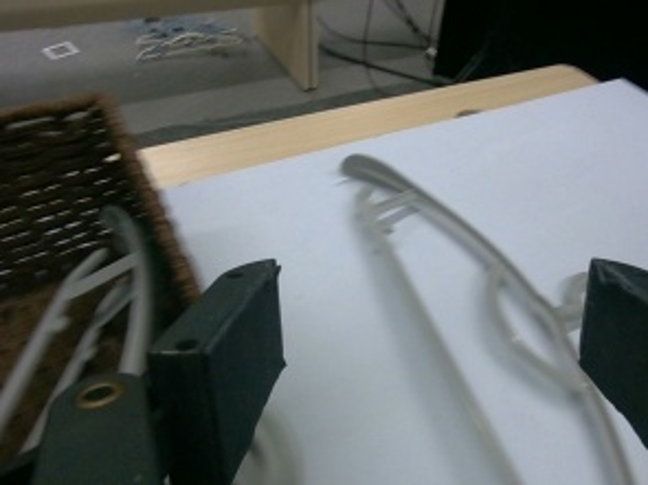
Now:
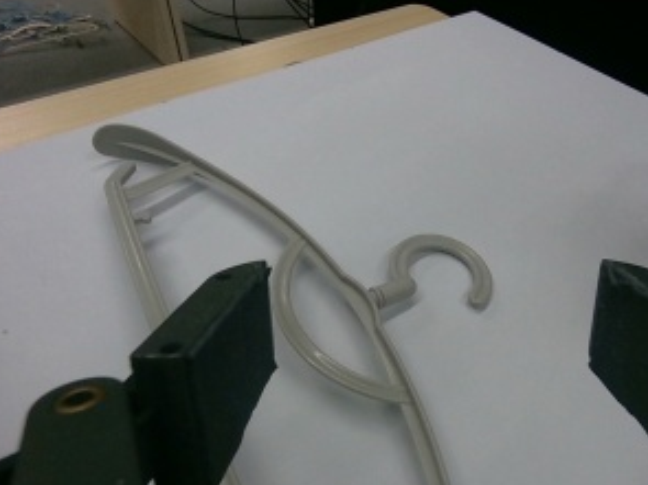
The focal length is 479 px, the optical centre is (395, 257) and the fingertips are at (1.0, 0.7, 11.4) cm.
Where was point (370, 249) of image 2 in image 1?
[548, 277]
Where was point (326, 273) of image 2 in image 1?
[518, 290]
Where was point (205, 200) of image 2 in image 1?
[418, 221]
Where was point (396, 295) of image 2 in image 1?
[574, 314]
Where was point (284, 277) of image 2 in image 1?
[493, 290]
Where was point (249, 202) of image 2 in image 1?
[456, 228]
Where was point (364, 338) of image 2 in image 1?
[550, 342]
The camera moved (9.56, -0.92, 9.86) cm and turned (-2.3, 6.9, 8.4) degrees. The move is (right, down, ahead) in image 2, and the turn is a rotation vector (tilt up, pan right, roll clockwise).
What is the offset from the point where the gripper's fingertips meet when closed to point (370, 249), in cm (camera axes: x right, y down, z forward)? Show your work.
Same point in image 1: (548, 277)
Lens distortion: small
Without the rotation = (548, 277) rotated by (2.3, -6.9, -8.4) degrees = (487, 240)
Disparity in x = 487 - 370 = 117 px
Pixels from centre = 487 - 395 = 92 px
Depth = (focal length * move right - pixels from centre * move ahead) / disparity = (479 * 9.56 - 92 * 9.86) / 117 = (4579.24 - 907.12) / 117 = 3672.12 / 117 = 31.4 cm
Right of the camera = (x - centre x) * depth / focal length = (370 - 395) * 31.4 / 479 = -1.6 cm
Down from the camera = (y - centre y) * depth / focal length = (249 - 257) * 31.4 / 479 = -0.5 cm
Offset = (right, down, depth) - fingertips = (-1.6, -0.5, 31.4) - (1.0, 0.7, 11.4) = (-2.6, -1.2, 20.0) cm
Between the fingers? no
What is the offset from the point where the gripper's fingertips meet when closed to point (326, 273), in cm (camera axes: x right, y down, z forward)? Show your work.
Same point in image 1: (518, 290)
Lens distortion: small
Without the rotation = (518, 290) rotated by (2.3, -6.9, -8.4) degrees = (460, 257)
Disparity in x = 460 - 326 = 134 px
Pixels from centre = 460 - 395 = 65 px
Depth = (focal length * move right - pixels from centre * move ahead) / disparity = (479 * 9.56 - 65 * 9.86) / 134 = (4579.24 - 640.9) / 134 = 3938.34 / 134 = 29.4 cm
Right of the camera = (x - centre x) * depth / focal length = (326 - 395) * 29.4 / 479 = -4.2 cm
Down from the camera = (y - centre y) * depth / focal length = (273 - 257) * 29.4 / 479 = 1.0 cm
Offset = (right, down, depth) - fingertips = (-4.2, 1.0, 29.4) - (1.0, 0.7, 11.4) = (-5.2, 0.3, 18.0) cm
Between the fingers? no
